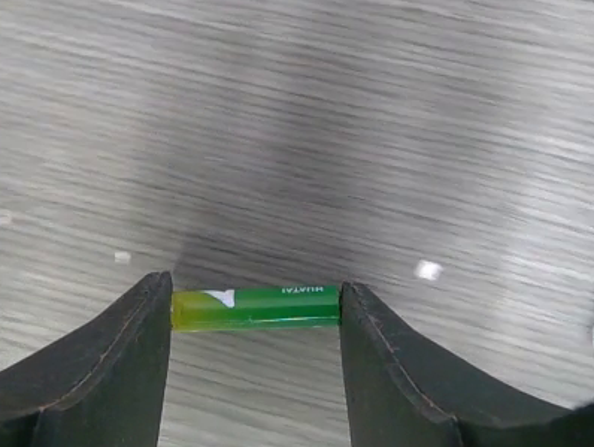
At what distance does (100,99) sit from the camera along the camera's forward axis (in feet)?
0.48

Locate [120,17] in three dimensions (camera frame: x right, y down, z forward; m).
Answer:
(-0.044, -0.052, 0.144)

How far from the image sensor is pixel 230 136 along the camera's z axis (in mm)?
147

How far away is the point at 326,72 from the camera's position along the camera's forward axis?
14.3cm

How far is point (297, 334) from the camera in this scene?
15.5 centimetres

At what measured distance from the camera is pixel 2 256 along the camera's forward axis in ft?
0.51

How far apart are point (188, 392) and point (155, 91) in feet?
0.27

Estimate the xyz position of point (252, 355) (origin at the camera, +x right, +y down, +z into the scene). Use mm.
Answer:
(-12, 35, 157)

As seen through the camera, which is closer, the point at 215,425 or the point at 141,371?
the point at 141,371

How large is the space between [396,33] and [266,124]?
0.04 metres

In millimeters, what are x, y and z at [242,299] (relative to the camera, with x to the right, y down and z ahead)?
(-13, 19, 143)

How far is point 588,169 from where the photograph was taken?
14.3 centimetres

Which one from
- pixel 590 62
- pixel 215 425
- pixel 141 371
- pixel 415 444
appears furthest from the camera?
pixel 215 425

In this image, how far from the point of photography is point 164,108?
0.15 m

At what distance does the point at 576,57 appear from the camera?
0.14 metres

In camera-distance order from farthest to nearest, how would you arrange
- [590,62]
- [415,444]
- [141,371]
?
1. [590,62]
2. [141,371]
3. [415,444]

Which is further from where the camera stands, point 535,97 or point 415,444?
point 535,97

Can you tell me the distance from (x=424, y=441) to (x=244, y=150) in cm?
9.2

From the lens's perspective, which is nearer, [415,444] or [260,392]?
[415,444]

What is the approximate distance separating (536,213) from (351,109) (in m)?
0.05

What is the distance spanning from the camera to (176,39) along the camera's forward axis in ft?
0.47

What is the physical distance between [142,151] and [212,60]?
29 mm

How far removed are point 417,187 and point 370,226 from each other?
1.5cm
